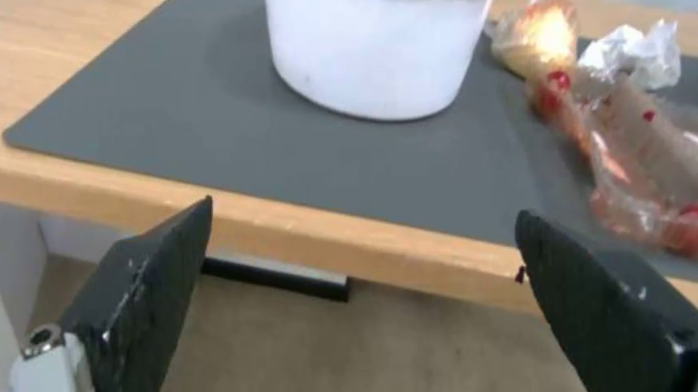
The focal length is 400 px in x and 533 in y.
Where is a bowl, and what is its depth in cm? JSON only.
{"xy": [381, 26], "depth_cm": 29.7}
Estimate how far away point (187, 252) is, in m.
0.11
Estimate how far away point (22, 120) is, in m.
0.30
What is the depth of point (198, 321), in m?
1.16
